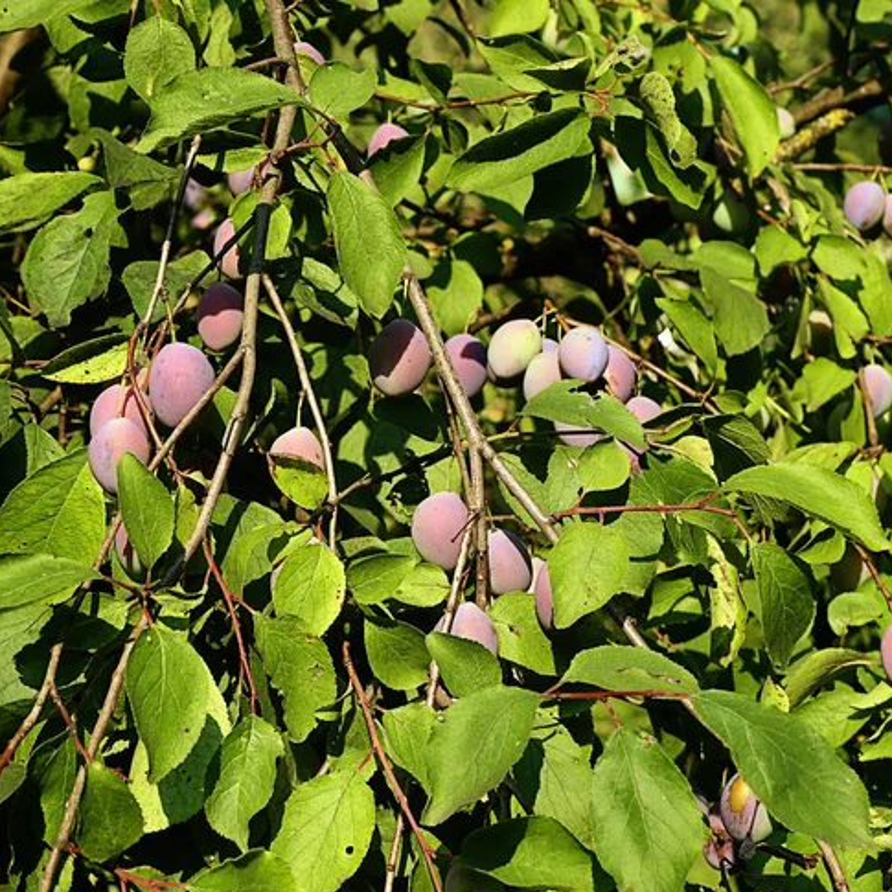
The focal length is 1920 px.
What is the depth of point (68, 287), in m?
0.841
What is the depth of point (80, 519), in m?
0.732
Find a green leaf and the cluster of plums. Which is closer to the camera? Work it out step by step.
Green leaf: at (789, 769), depth ~ 65.0 cm
Cluster of plums: at (734, 824), depth ~ 87.2 cm
Comparison: 65.0 < 87.2
Answer: green leaf
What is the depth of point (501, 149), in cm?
81.1
